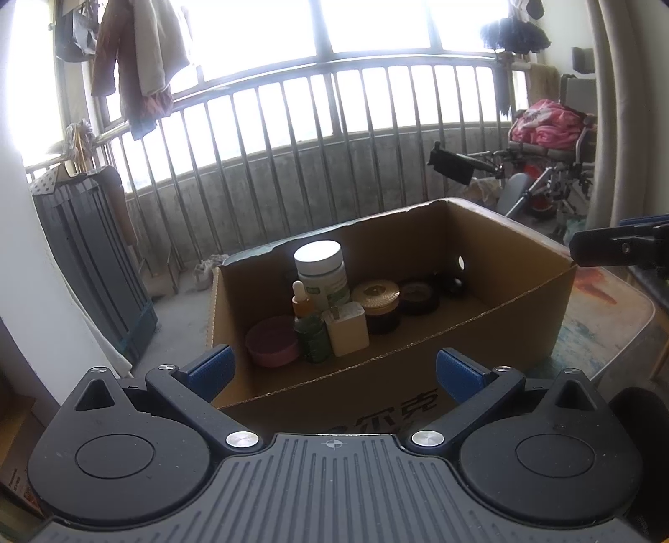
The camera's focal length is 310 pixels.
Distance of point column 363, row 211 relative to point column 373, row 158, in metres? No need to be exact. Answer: 0.34 m
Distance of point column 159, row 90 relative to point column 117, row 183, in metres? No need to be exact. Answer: 0.46 m
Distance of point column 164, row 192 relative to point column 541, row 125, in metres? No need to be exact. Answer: 2.09 m
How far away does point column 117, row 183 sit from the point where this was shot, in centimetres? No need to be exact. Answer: 113 cm
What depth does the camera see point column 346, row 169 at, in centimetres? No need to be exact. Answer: 178 cm
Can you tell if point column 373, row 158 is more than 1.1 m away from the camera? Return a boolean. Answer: true
